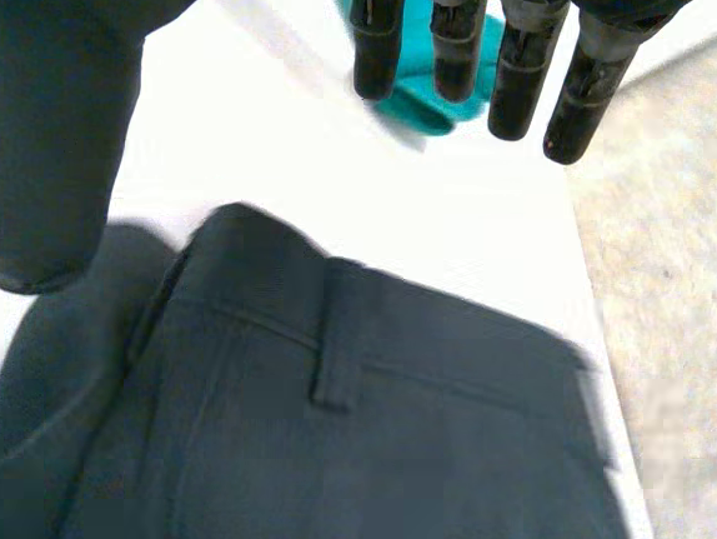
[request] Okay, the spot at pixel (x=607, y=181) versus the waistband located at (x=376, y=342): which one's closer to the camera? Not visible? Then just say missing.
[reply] waistband located at (x=376, y=342)
